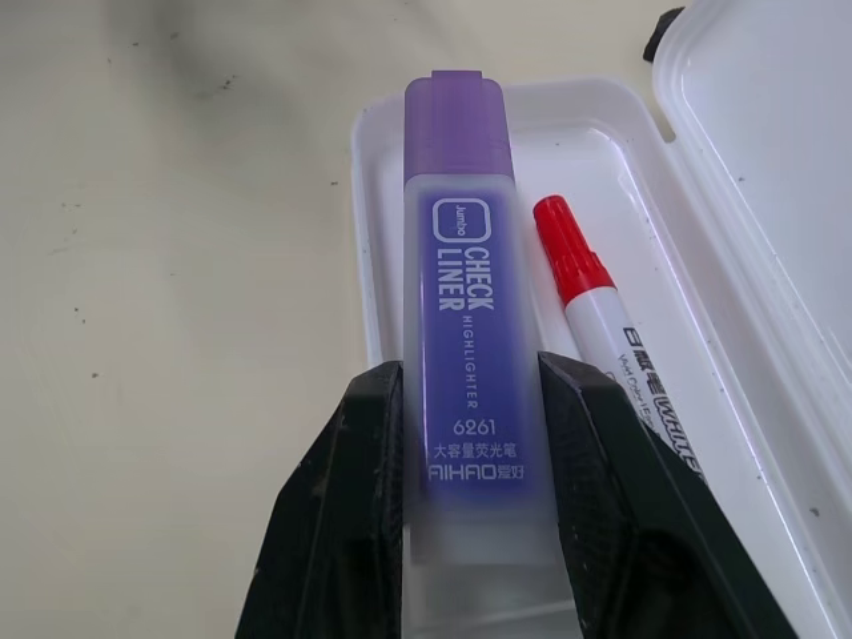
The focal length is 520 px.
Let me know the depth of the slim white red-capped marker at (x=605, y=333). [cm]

12.8 cm, roughly.

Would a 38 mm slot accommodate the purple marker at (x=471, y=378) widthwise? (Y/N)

Y

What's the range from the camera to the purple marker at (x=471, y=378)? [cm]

It's about 9.0 cm away.

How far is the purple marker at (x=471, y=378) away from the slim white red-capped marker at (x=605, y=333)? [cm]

My estimate is 5.4 cm.

